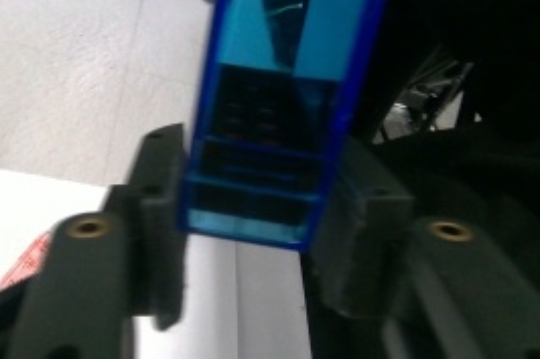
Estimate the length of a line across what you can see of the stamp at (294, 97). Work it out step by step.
Actual span ≈ 3.2 cm
Edges: (204, 81), (352, 108)
Apparent span = √((352 − 204)² + (108 − 81)²) = 150 px
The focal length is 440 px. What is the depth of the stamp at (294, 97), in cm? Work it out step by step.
Distance from the camera = focal length × actual span / apparent span = 440 × 3.2 / 150 = 9.4 cm
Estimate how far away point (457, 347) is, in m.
0.06
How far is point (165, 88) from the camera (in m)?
0.29
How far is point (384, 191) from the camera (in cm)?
8.8
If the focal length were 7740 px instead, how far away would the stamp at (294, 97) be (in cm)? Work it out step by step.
Distance from the camera = focal length × actual span / apparent span = 7740 × 3.2 / 150 = 165.1 cm
